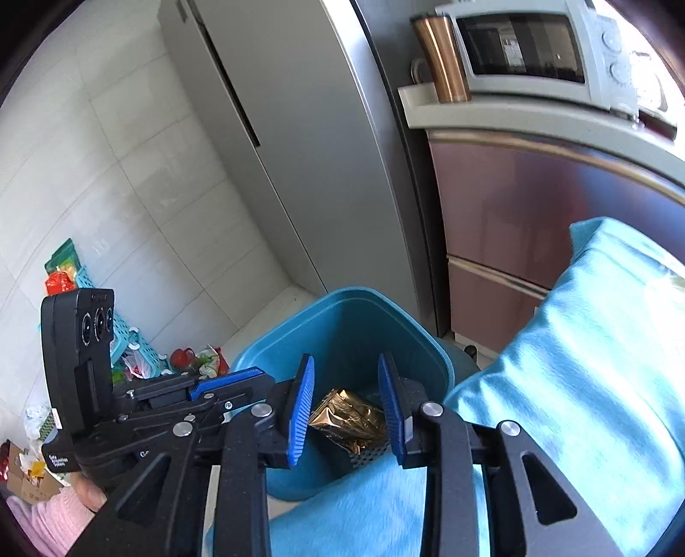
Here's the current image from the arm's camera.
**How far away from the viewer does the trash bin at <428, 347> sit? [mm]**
Roughly 223 millimetres.

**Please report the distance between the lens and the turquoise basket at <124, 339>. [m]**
0.81 metres, roughly.

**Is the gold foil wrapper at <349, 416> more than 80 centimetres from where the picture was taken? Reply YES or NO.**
NO

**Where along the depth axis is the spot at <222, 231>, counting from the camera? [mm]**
The spot at <222, 231> sits about 1176 millimetres away.

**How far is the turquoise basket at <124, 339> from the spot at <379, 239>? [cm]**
~107 centimetres

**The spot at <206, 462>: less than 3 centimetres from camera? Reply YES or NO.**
NO

